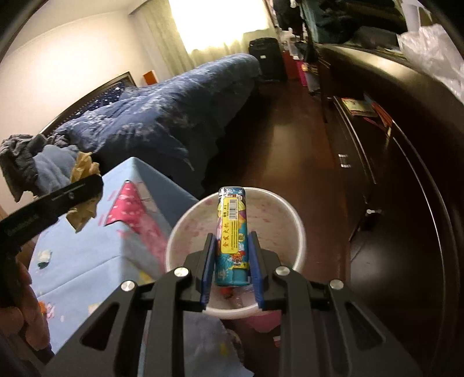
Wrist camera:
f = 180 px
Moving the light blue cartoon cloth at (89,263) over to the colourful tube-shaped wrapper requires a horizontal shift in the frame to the right.
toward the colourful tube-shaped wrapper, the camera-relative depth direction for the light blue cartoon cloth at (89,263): closer
